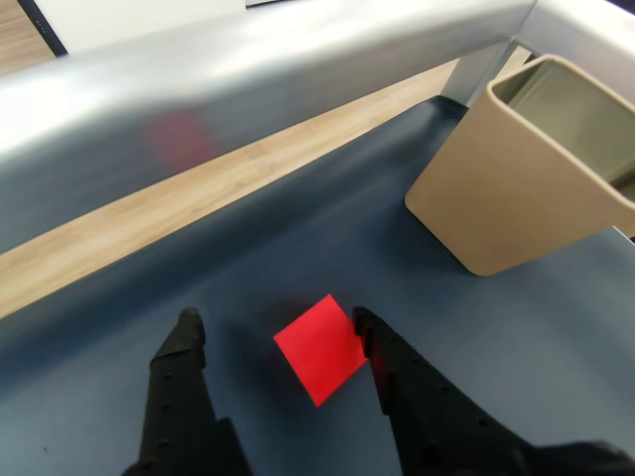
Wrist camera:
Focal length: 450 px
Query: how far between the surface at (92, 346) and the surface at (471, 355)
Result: roughly 6.9 inches
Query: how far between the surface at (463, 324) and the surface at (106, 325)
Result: roughly 6.6 inches
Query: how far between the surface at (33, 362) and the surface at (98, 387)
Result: roughly 1.4 inches
